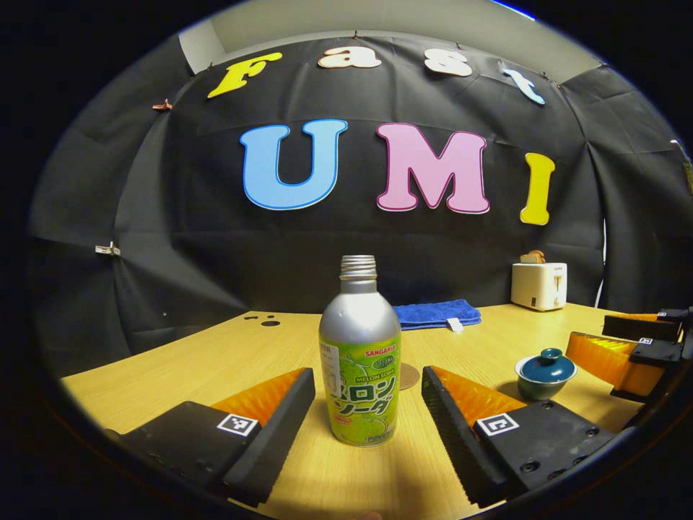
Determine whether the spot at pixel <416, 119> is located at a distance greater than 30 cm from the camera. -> yes
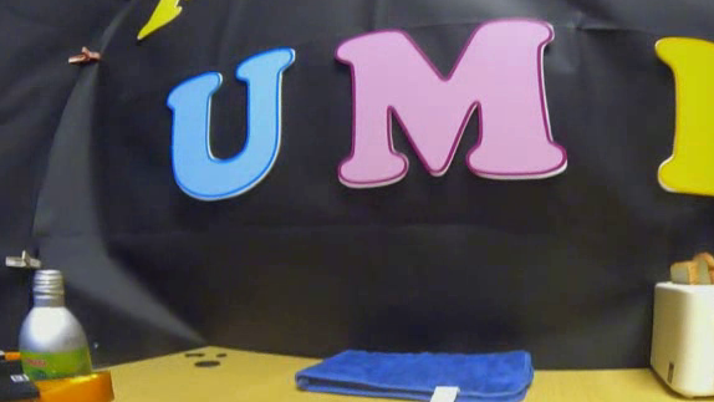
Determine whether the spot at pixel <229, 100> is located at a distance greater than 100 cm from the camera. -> no
